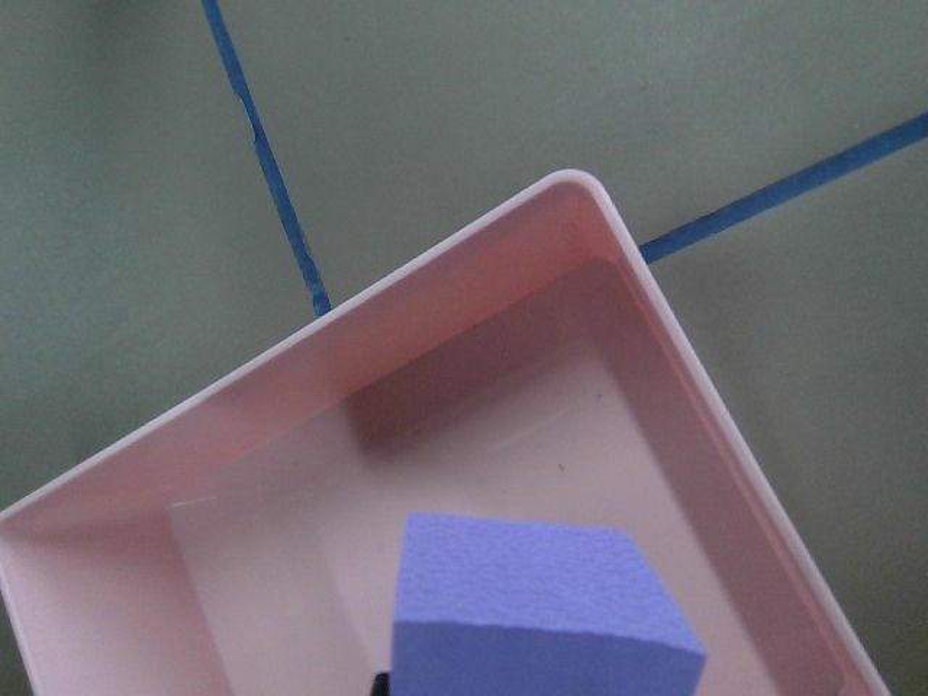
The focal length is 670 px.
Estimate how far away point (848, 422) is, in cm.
29.3
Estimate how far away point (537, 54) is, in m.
0.35
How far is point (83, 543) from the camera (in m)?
0.35
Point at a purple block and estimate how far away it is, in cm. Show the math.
Pixel: (514, 608)
Opposite edges: (396, 604), (674, 604)
Span in pixels = 674 - 396 = 278 px
Physical span: about 4.8 cm
Distance = focal length * physical span / span in pixels = 670 * 4.8 / 278 = 11.6 cm
